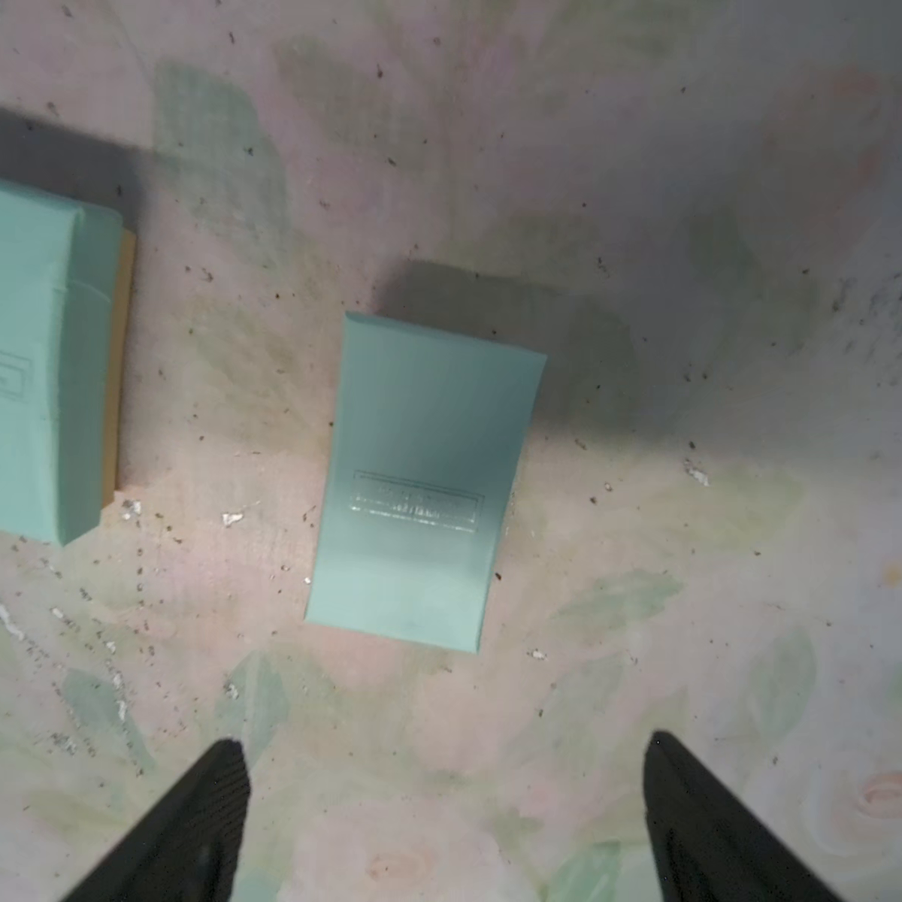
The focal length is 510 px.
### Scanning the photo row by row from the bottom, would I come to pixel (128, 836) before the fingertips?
yes

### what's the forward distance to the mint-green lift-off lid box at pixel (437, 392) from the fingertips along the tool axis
6.1 centimetres

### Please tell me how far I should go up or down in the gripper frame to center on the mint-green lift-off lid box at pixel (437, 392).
4.6 centimetres up

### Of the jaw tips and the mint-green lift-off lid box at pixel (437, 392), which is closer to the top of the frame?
the mint-green lift-off lid box at pixel (437, 392)

